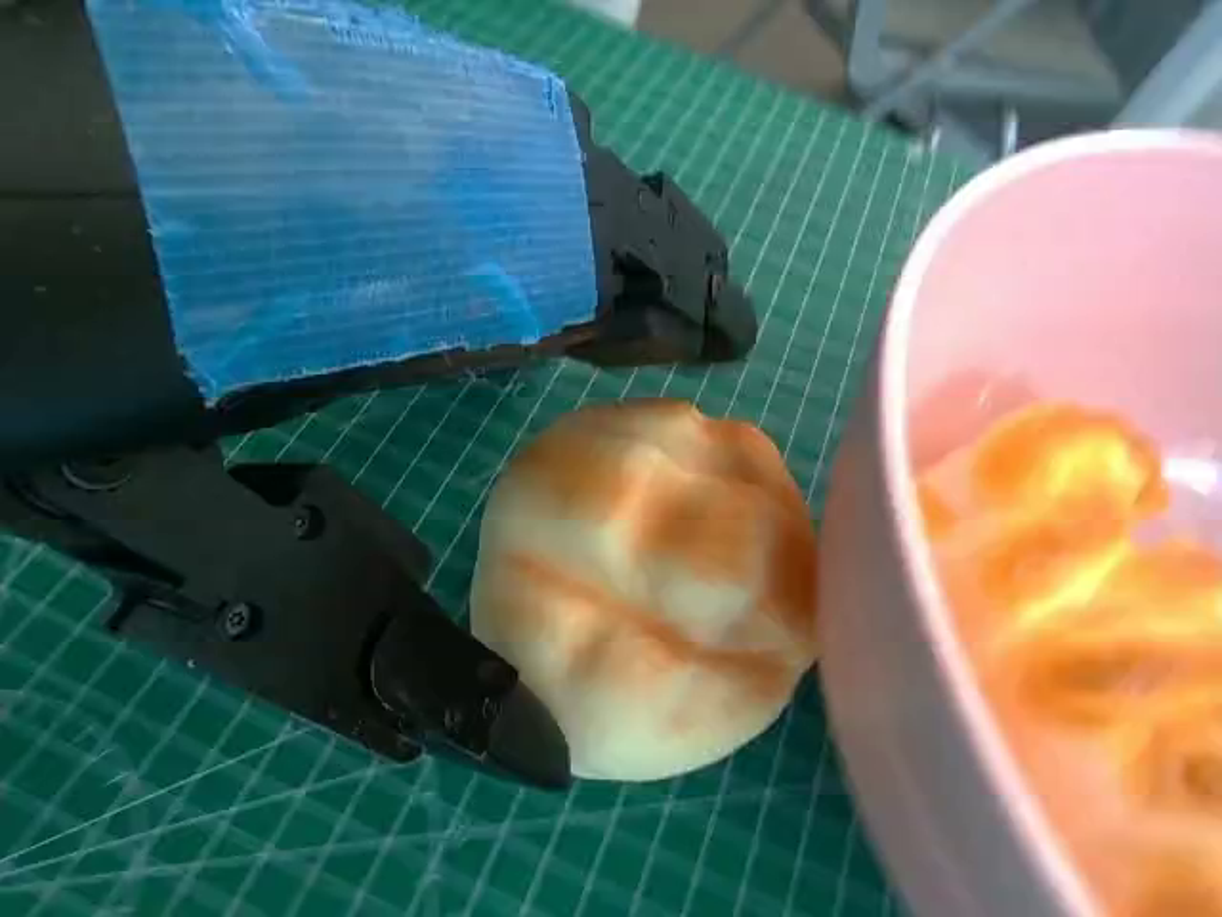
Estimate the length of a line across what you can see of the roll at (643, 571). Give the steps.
Real size ≈ 7.4 cm
Edges: (643, 400), (643, 780)
Size in the image = 780 - 400 = 380 px
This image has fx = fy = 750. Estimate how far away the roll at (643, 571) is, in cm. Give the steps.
Distance from the camera = focal length * real size / size in the image = 750 * 7.4 / 380 = 14.6 cm
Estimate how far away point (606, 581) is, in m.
0.137
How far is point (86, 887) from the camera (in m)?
0.131
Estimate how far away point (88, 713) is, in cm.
14.5
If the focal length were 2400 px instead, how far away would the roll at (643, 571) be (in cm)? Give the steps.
Distance from the camera = focal length * real size / size in the image = 2400 * 7.4 / 380 = 46.7 cm
